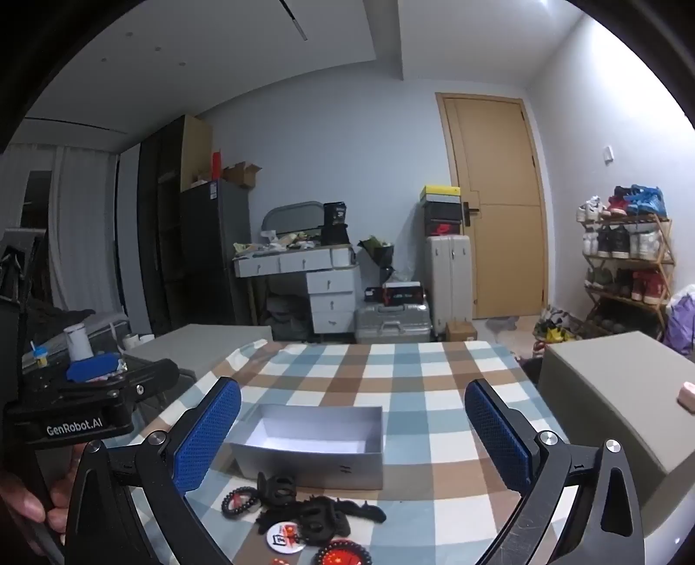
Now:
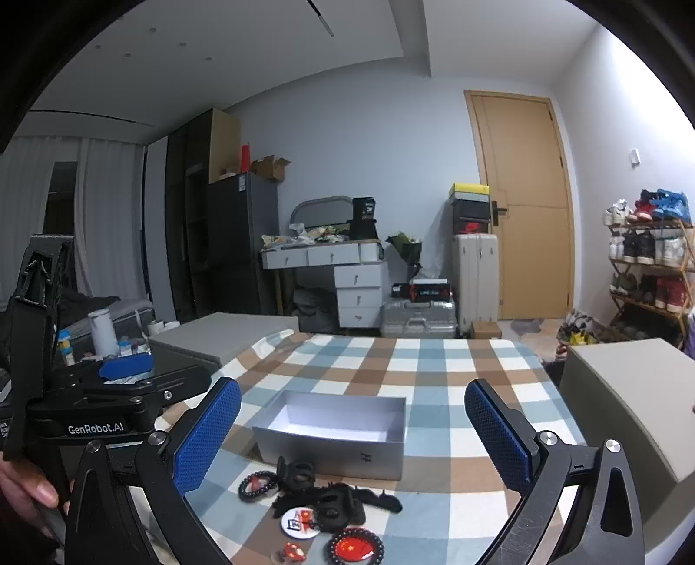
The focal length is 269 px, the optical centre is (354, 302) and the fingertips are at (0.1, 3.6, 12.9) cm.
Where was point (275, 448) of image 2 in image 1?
[254, 464]
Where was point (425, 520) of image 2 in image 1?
[411, 528]
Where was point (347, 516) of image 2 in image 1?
[332, 529]
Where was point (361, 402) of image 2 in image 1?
[337, 412]
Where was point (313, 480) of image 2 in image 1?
[294, 495]
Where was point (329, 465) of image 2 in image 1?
[309, 478]
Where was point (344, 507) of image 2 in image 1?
[327, 520]
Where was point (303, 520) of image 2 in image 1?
[288, 535]
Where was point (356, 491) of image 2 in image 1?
[338, 503]
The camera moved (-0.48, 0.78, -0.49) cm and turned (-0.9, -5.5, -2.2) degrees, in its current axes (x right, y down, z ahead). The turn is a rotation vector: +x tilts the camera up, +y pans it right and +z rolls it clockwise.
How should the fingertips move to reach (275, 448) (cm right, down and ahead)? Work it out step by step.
Same point in image 1: (254, 464)
Lens distortion: too large to triangulate
Estimated depth: about 29.1 cm
Right of the camera: about -10.0 cm
Down from the camera: about 18.4 cm
From the fingertips = (right, down, depth) - fingertips = (-10.0, 18.4, 29.1) - (0.1, 3.6, 12.9) = (-10.1, 14.8, 16.2) cm
Would the fingertips close on that exact spot? no
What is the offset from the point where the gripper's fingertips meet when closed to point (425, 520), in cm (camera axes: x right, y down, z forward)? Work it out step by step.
Same point in image 1: (411, 528)
Lens distortion: too large to triangulate
Estimated depth: about 19.9 cm
Right of the camera: about 7.3 cm
Down from the camera: about 22.3 cm
From the fingertips = (right, down, depth) - fingertips = (7.3, 22.3, 19.9) - (0.1, 3.6, 12.9) = (7.2, 18.7, 7.0) cm
Would the fingertips close on that exact spot? no
